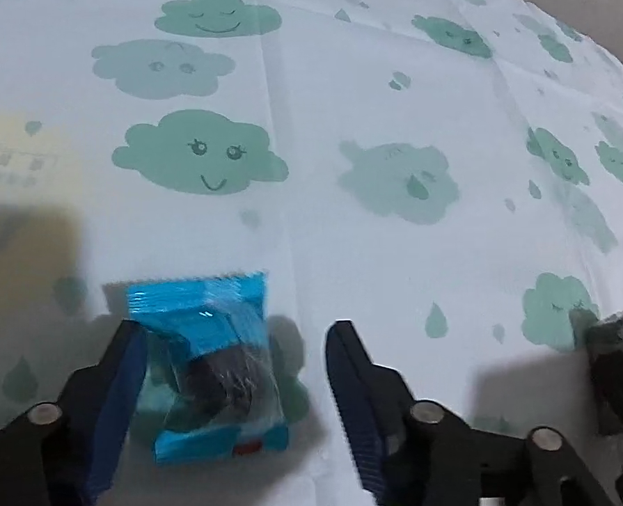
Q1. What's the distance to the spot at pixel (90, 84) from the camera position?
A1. 6.3 inches.

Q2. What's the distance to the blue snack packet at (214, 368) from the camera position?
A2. 4.3 inches.

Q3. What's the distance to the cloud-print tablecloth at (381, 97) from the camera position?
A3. 8.5 inches.

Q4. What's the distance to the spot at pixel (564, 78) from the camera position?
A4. 13.2 inches.

